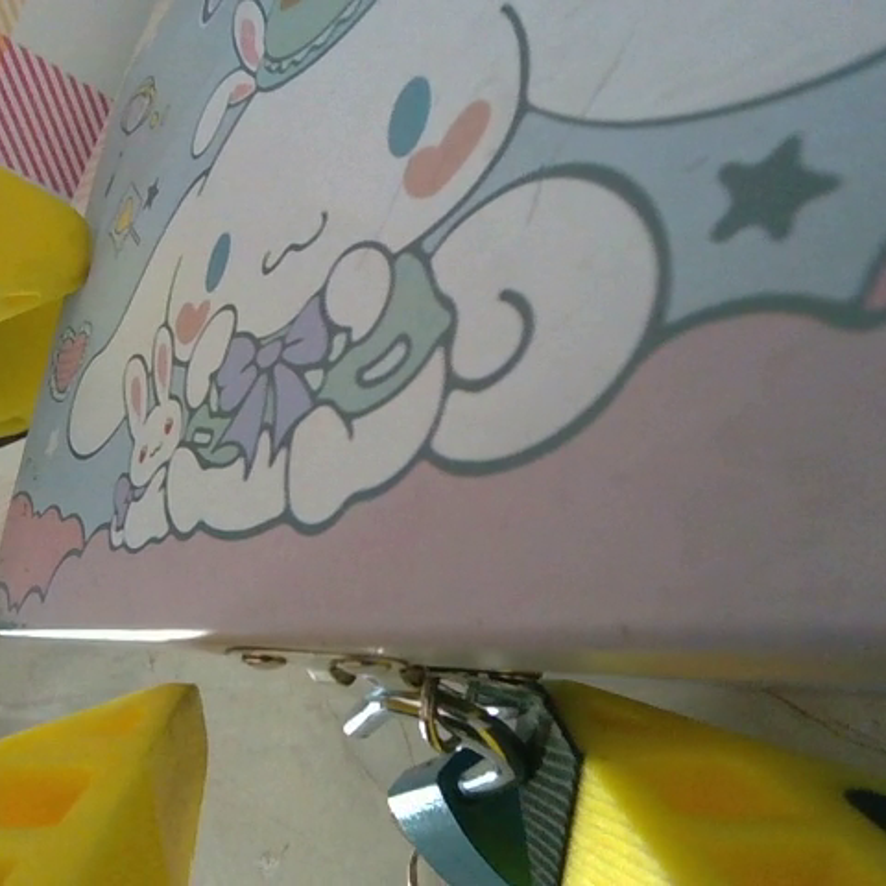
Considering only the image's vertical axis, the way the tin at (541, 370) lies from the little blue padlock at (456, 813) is up.
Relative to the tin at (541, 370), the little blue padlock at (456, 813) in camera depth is farther.
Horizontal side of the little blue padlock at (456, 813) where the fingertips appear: left
